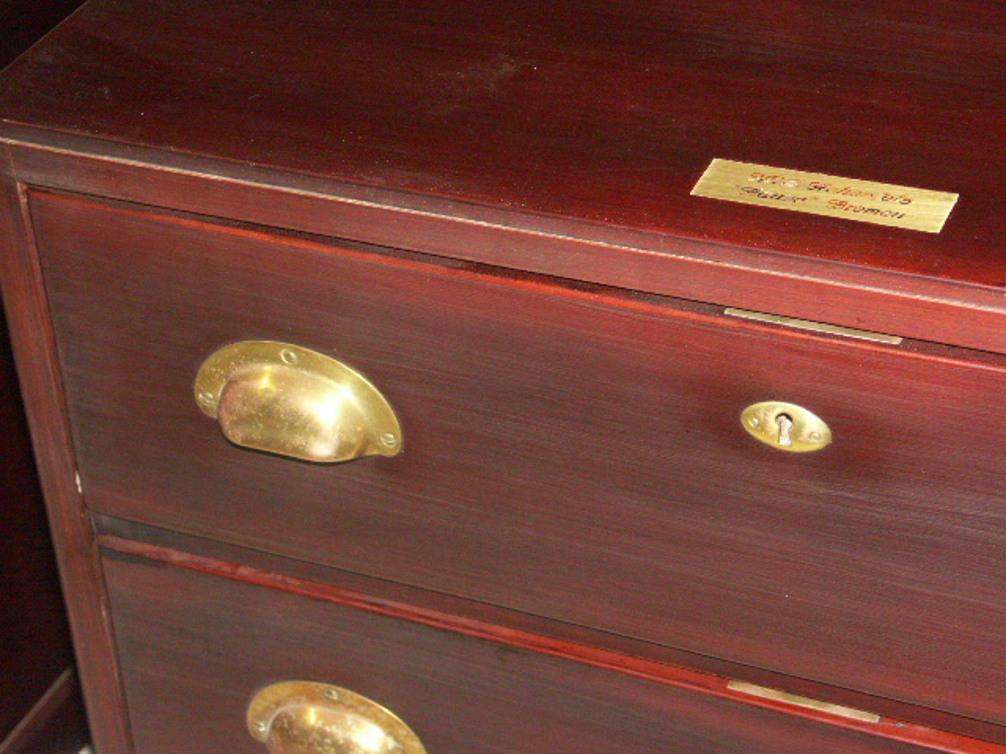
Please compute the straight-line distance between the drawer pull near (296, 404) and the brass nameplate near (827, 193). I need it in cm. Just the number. 25.7
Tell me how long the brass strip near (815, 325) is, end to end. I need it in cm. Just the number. 7.4
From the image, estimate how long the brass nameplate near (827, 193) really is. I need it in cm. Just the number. 10.5
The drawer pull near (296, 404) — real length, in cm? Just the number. 9.6
